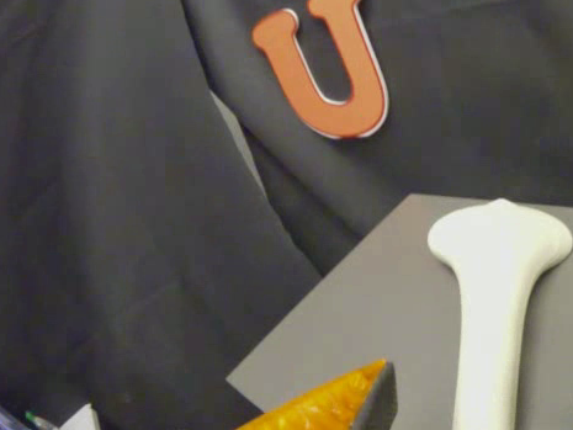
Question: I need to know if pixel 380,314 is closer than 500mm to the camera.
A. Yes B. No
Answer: A. Yes

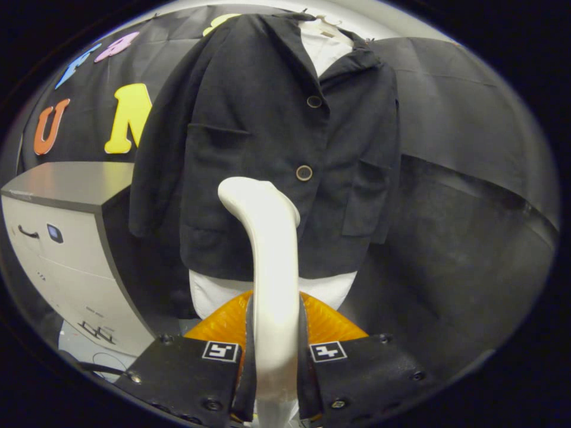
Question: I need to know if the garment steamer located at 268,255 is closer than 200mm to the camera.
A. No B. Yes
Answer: B. Yes

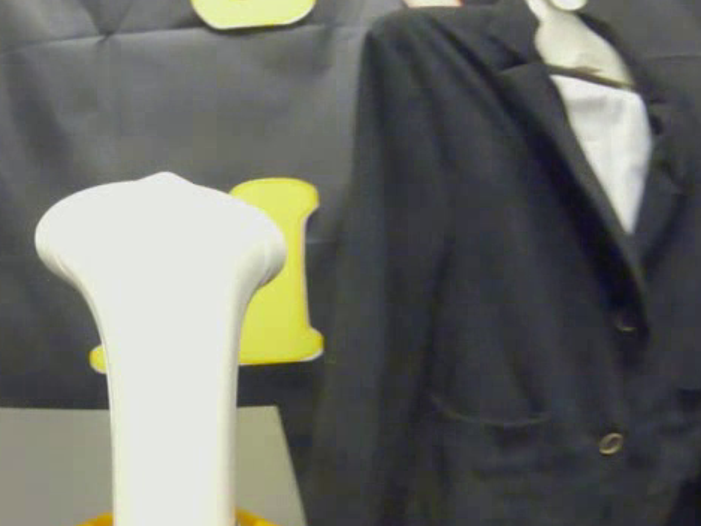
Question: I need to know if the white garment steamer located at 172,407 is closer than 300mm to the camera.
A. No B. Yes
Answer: B. Yes

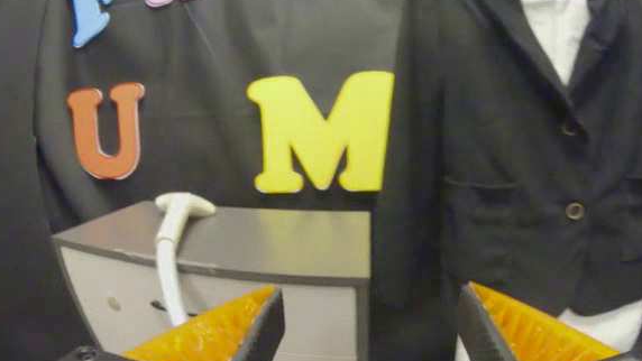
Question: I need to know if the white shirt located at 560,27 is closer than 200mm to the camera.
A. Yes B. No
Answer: B. No

